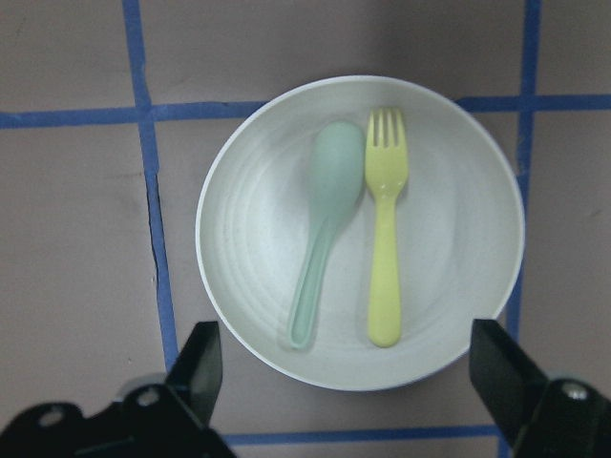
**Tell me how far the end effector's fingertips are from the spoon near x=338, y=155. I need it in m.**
0.147 m.

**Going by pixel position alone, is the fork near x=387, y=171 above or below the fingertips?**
Above.

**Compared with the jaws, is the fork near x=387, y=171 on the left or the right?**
Right.

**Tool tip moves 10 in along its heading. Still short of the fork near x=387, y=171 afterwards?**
Nope.

